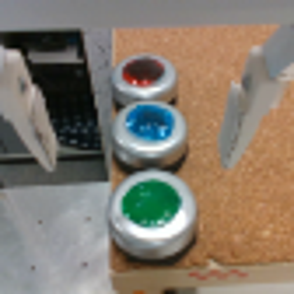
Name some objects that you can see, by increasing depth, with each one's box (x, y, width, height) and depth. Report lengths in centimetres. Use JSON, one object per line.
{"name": "silver round push button", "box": [108, 172, 88, 87], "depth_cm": 26.4}
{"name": "silver round push button", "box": [112, 102, 77, 66], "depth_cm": 31.4}
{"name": "silver round push button", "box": [112, 52, 66, 53], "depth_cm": 36.5}

